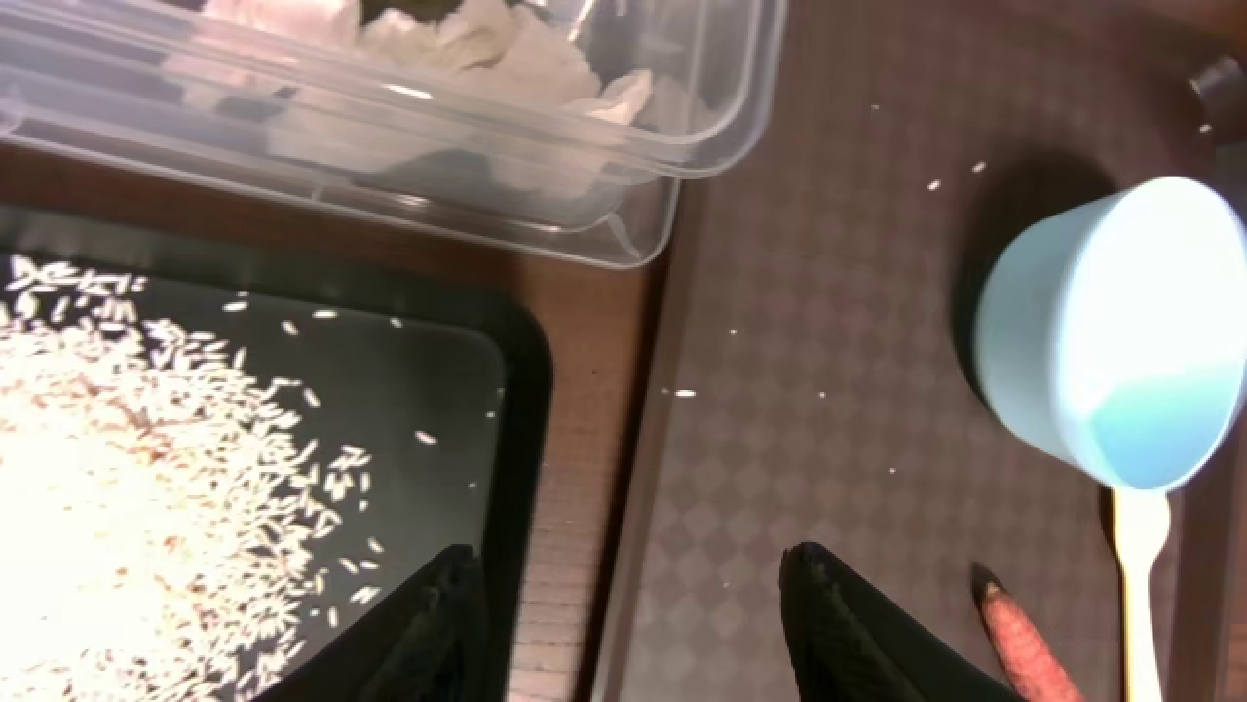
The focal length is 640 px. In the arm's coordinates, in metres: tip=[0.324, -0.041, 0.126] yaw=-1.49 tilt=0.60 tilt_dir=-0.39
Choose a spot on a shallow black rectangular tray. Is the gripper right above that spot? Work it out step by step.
Shallow black rectangular tray: pixel (449, 373)
Spot straight below the gripper: (518, 475)
Offset right in the picture: about -0.023 m
Offset up in the picture: about 0.034 m
Picture right, in the arm's axes = (cos(yaw), sin(yaw)) = (cos(-1.49), sin(-1.49)) = (0.081, -0.997)
Picture up, in the arm's axes = (-sin(yaw), cos(yaw)) = (0.997, 0.081)
Move = offset right * picture right + offset up * picture up = -0.023 * (0.081, -0.997) + 0.034 * (0.997, 0.081) = (0.032, 0.026) m
Target = tip + move = (0.324, -0.041) + (0.032, 0.026) = (0.356, -0.015) m
Length of the move = sqrt(0.032^2 + 0.026^2) = 0.041 m
Lined up (within 0.02 m)? 0.041 >= 0.02, so no
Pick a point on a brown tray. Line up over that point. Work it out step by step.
Brown tray: pixel (838, 445)
Spot straight below the gripper: (518, 475)
Offset right in the picture: about 0.130 m
Offset up in the picture: about 0.007 m
Picture right, in the arm's axes = (cos(yaw), sin(yaw)) = (cos(-1.49), sin(-1.49)) = (0.081, -0.997)
Picture up, in the arm's axes = (-sin(yaw), cos(yaw)) = (0.997, 0.081)
Move = offset right * picture right + offset up * picture up = 0.130 * (0.081, -0.997) + 0.007 * (0.997, 0.081) = (0.018, -0.129) m
Target = tip + move = (0.324, -0.041) + (0.018, -0.129) = (0.342, -0.170) m
Length of the move = sqrt(0.018^2 + (-0.129)^2) = 0.130 m
Lined up before moving (within 0.02 m)? 0.130 >= 0.02, so no
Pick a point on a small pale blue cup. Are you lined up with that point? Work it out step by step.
Small pale blue cup: pixel (1111, 322)
Spot straight below the gripper: (518, 475)
Offset right in the picture: about 0.263 m
Offset up in the picture: about 0.061 m
Picture right, in the arm's axes = (cos(yaw), sin(yaw)) = (cos(-1.49), sin(-1.49)) = (0.081, -0.997)
Picture up, in the arm's axes = (-sin(yaw), cos(yaw)) = (0.997, 0.081)
Move = offset right * picture right + offset up * picture up = 0.263 * (0.081, -0.997) + 0.061 * (0.997, 0.081) = (0.082, -0.257) m
Target = tip + move = (0.324, -0.041) + (0.082, -0.257) = (0.406, -0.298) m
Length of the move = sqrt(0.082^2 + (-0.257)^2) = 0.270 m
Lined up (within 0.02 m)? 0.270 >= 0.02, so no
